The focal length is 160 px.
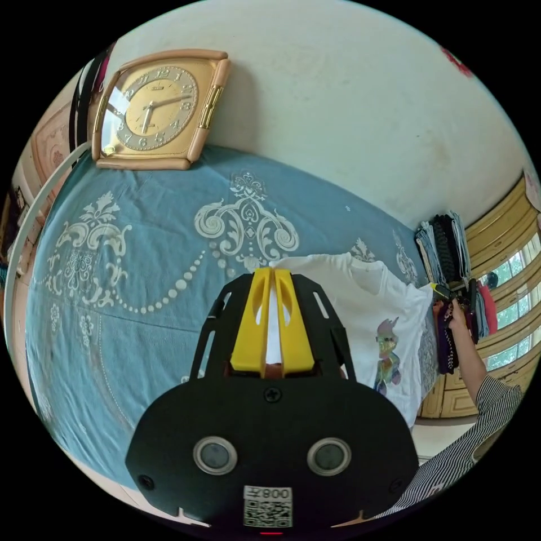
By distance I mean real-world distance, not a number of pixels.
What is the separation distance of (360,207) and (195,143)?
2.079 ft

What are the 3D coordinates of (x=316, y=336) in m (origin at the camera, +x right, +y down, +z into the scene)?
(0.021, 0.030, 0.072)

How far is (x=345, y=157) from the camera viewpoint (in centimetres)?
46.1

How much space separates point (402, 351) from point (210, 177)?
0.77 meters

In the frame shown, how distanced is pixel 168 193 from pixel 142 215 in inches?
3.17

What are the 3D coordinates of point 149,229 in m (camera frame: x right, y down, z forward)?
(-0.240, -0.089, 0.246)

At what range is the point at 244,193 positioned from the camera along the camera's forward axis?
359 millimetres

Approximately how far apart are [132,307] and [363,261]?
1.873 feet

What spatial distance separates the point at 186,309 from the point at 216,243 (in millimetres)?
133

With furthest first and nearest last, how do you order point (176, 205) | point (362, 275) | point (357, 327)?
point (362, 275) → point (357, 327) → point (176, 205)

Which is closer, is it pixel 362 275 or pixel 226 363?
pixel 226 363

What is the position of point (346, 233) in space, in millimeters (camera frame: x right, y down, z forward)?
(233, -131, 455)

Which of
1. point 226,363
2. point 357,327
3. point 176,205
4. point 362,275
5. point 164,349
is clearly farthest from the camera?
point 362,275

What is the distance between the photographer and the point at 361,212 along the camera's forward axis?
1.818ft

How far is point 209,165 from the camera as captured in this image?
35.6cm

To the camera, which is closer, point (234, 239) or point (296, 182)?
point (234, 239)

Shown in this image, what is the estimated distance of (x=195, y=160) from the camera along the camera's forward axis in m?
0.31

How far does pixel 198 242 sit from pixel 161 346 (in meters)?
0.19

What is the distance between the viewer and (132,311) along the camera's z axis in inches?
7.52

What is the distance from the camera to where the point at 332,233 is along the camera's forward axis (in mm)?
426

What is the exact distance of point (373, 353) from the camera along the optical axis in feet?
1.08

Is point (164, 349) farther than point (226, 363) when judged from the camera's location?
Yes

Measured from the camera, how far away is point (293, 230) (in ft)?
1.22
